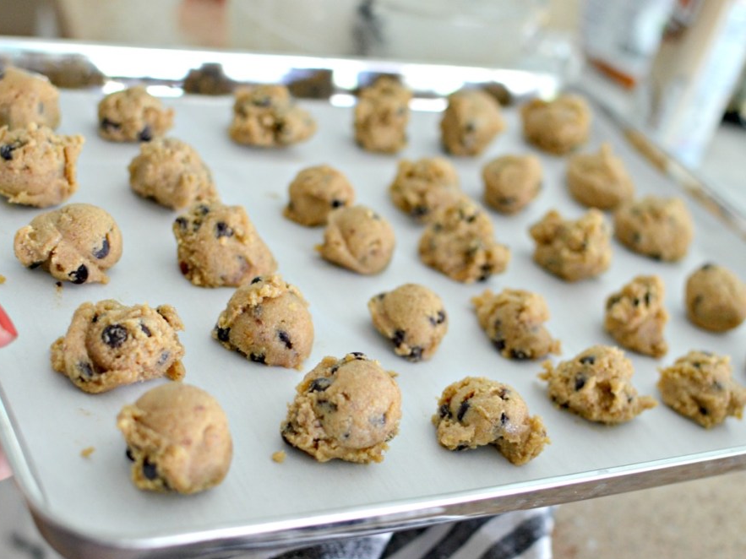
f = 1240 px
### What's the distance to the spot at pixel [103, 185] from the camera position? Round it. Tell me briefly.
About 51 cm.

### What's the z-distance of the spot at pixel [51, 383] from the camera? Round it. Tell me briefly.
The camera is 41 cm from the spot at pixel [51, 383].

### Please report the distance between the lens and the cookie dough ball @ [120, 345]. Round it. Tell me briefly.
Around 42 cm.

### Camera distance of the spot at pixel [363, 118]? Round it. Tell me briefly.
Somewhere near 59 cm.

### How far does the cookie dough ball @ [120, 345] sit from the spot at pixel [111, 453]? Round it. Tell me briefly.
Somewhere around 4 cm.

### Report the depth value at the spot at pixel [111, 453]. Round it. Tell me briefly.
Depth: 40 cm.

